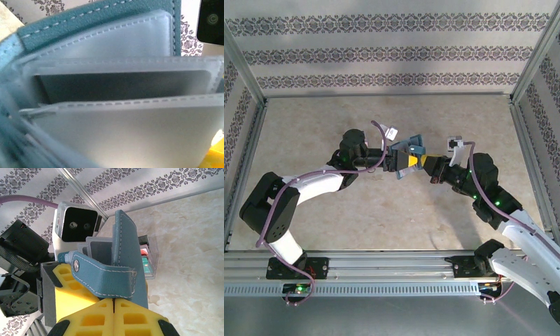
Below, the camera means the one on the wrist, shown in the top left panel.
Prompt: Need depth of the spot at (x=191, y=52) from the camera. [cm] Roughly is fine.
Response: Around 61 cm.

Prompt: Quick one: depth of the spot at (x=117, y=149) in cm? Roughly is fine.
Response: Approximately 6 cm.

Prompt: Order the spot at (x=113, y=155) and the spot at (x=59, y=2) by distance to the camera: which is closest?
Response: The spot at (x=113, y=155) is closest.

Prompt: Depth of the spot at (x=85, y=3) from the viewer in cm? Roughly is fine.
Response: 57 cm or so.

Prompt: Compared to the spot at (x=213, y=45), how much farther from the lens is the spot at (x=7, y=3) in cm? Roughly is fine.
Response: Roughly 43 cm.

